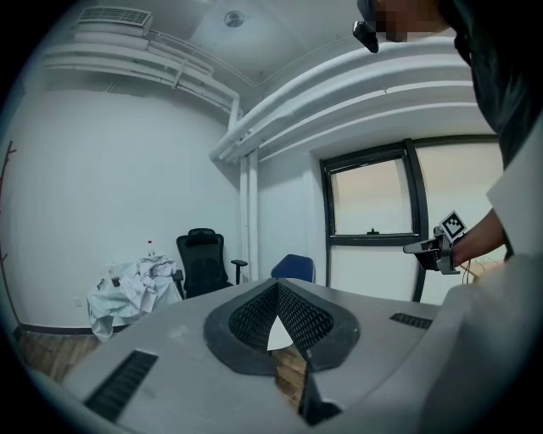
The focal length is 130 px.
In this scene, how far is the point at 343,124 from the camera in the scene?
94.6 cm

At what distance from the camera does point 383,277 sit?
0.930 meters

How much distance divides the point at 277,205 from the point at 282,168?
425mm

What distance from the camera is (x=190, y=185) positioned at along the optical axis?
4.206 feet

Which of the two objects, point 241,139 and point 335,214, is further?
point 241,139

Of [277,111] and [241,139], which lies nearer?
[277,111]

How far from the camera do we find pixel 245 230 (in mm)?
1429

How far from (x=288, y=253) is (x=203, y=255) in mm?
908

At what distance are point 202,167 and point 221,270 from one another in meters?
1.246

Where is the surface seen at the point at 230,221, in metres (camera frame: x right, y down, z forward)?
(-0.572, 0.068, 1.659)

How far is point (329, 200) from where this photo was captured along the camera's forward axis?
128.4 centimetres

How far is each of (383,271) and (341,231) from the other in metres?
0.582

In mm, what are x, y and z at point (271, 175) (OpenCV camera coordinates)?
(-16, -486, 1486)

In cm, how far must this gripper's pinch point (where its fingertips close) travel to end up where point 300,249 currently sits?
116.0

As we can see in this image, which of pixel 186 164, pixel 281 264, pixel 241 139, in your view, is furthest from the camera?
pixel 241 139

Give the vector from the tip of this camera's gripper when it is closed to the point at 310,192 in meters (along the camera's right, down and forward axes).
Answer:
(0.335, -0.271, 1.025)

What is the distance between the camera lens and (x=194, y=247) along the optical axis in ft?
3.942

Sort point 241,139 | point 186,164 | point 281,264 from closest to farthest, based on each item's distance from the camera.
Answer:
point 281,264 < point 186,164 < point 241,139

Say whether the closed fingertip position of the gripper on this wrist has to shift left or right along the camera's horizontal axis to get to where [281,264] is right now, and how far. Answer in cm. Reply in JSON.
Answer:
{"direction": "right", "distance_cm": 6.3}

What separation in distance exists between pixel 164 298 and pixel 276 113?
200.2 cm

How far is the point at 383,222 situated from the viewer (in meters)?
0.978

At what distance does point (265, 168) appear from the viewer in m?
1.566

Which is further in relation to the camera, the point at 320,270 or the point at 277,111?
the point at 277,111

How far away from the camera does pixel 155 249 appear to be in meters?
0.956

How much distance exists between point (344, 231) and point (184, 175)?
1840mm

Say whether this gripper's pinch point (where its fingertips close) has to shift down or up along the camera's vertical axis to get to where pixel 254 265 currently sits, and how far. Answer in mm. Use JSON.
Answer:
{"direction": "down", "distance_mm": 487}

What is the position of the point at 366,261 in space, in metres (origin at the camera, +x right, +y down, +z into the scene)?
(0.909, 0.438, 1.049)
